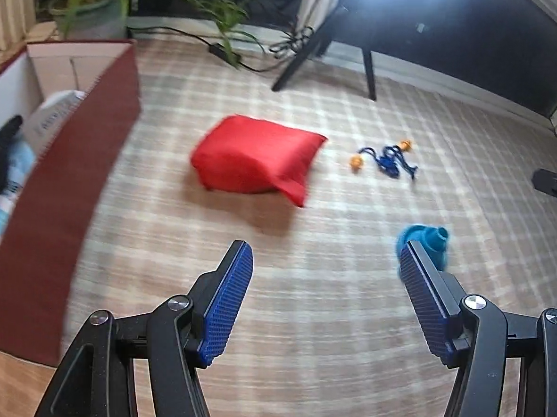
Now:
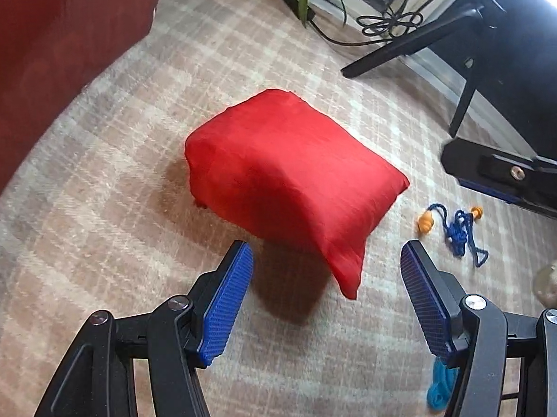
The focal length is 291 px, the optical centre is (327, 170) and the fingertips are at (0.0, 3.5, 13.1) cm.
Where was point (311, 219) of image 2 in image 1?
[273, 176]
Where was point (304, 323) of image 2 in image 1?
[284, 235]
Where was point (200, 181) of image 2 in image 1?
[204, 177]
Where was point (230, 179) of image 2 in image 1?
[221, 171]
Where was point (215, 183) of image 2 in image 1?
[213, 176]
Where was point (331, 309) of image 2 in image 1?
[299, 224]
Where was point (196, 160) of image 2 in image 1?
[198, 167]
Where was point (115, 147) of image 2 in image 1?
[150, 178]
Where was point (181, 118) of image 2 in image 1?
[181, 152]
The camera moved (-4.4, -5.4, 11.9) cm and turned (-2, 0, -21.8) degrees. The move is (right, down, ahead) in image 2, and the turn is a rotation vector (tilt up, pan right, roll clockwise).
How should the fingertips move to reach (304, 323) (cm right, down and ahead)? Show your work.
Match in image 1: (284, 235)
Lens distortion: too large to triangulate
Depth ~ 14.8 cm
Right of the camera ~ -1.3 cm
Down from the camera ~ 8.6 cm
From the fingertips = (right, down, depth) - fingertips = (-1.3, 8.6, 14.8) - (0.0, 3.5, 13.1) = (-1.3, 5.1, 1.7) cm
Is that point where the fingertips would close? no
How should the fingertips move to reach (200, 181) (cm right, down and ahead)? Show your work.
Match in image 1: (204, 177)
Lens distortion: too large to triangulate
Depth ~ 13.0 cm
Right of the camera ~ -6.1 cm
Down from the camera ~ 0.5 cm
From the fingertips = (right, down, depth) - fingertips = (-6.1, 0.5, 13.0) - (0.0, 3.5, 13.1) = (-6.1, -3.0, -0.1) cm
Is that point where the fingertips would close? no
